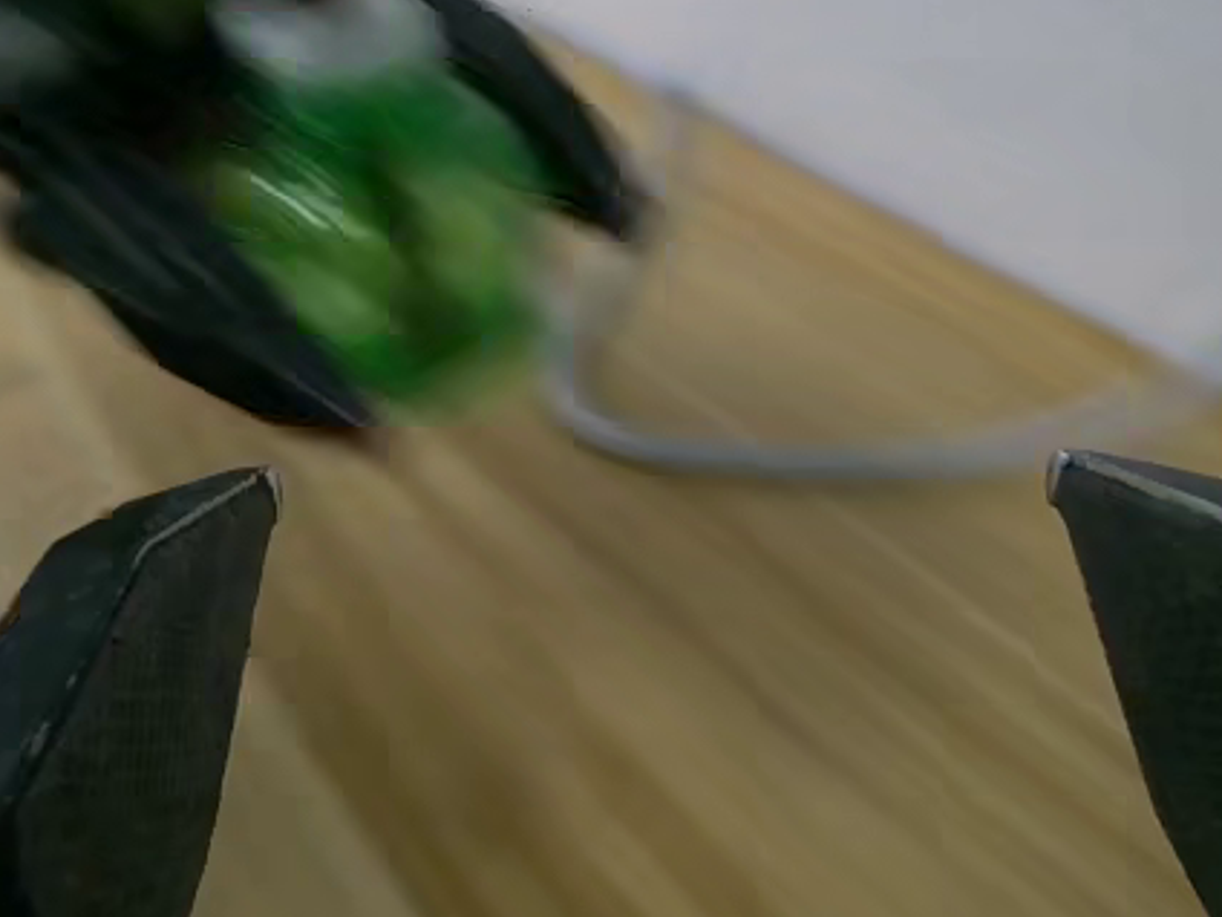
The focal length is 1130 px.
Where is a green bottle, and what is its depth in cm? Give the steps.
Position in the image: (373, 191)
Edge pixels: (250, 261), (478, 99)
Apparent size = √((478 - 250)² + (261 - 99)²) = 280 px
Physical size ≈ 4.2 cm
Distance = focal length · physical size / apparent size = 1130 · 4.2 / 280 = 16.9 cm
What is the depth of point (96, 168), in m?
0.159
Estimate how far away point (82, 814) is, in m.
0.065
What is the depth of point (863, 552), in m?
0.300
